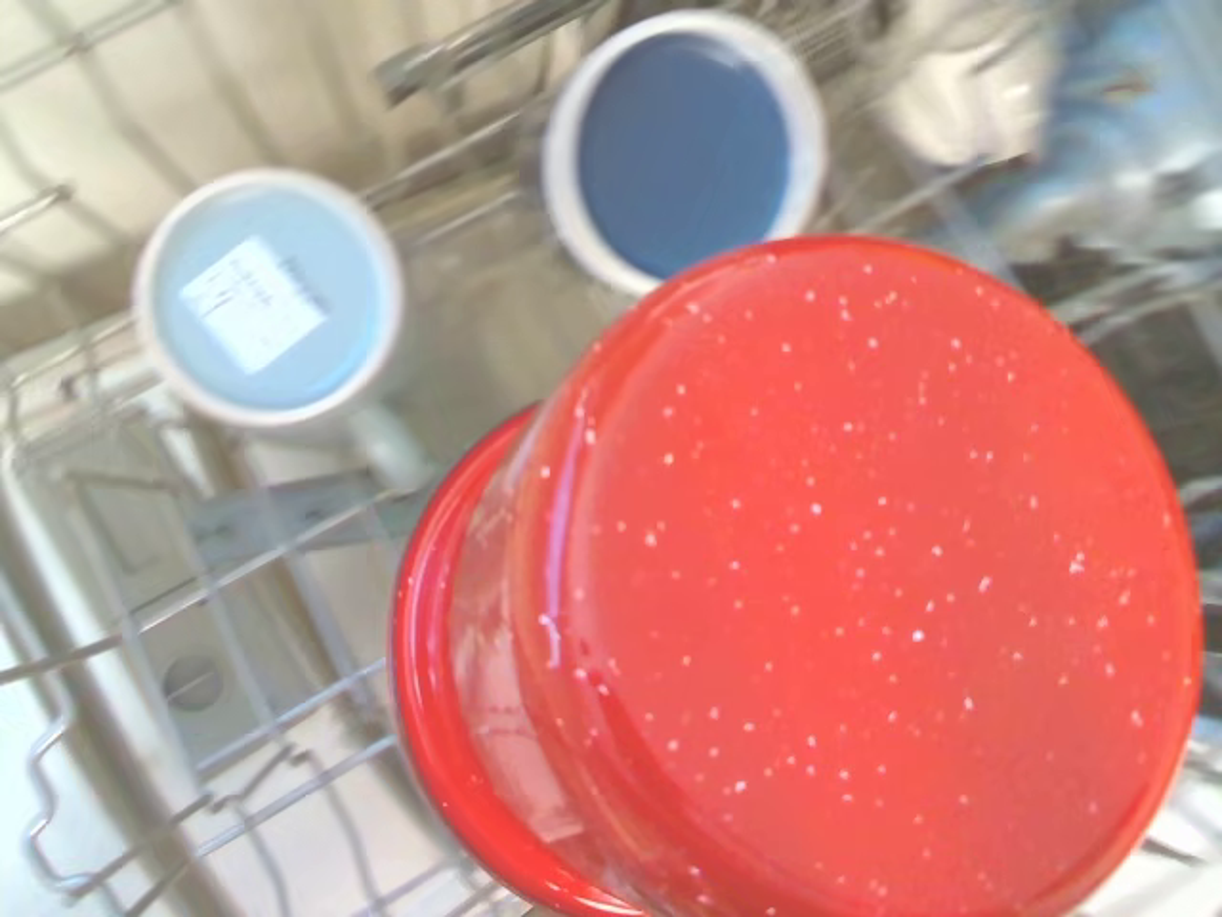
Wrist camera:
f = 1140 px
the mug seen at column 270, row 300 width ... 3.3 inches
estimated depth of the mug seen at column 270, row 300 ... 13.9 inches
